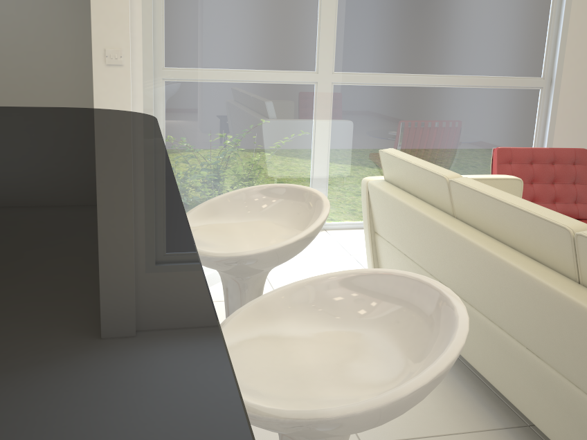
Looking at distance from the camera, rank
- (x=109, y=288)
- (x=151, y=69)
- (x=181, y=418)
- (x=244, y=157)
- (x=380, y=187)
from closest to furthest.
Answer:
(x=181, y=418) < (x=109, y=288) < (x=380, y=187) < (x=151, y=69) < (x=244, y=157)

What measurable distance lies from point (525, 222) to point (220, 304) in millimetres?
1886

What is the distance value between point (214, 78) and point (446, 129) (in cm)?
197

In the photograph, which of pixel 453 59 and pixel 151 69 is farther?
pixel 453 59

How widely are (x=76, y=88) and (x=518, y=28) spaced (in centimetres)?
564

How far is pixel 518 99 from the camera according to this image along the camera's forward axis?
17.0 ft

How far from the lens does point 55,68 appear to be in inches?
312

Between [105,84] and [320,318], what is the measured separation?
3463 mm

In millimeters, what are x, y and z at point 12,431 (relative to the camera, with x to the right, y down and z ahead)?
(-149, 112, 325)

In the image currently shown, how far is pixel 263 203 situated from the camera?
1920 mm

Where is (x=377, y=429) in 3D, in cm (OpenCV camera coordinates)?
(32, 81, 242)

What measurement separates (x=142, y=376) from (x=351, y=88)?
4.60 m

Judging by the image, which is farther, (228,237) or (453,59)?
(453,59)

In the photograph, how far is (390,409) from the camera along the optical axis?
86 centimetres

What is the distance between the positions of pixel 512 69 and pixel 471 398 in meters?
3.32

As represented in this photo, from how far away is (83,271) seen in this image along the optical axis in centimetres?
55

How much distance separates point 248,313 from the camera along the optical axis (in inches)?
47.0

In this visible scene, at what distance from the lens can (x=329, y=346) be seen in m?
1.14

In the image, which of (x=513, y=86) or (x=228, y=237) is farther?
(x=513, y=86)

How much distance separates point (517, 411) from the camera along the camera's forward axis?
2.60 m

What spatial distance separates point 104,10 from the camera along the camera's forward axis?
13.3ft

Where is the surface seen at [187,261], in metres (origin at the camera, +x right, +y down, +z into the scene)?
(-0.10, 0.04, 0.59)

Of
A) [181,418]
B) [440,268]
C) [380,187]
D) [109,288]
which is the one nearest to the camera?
[181,418]
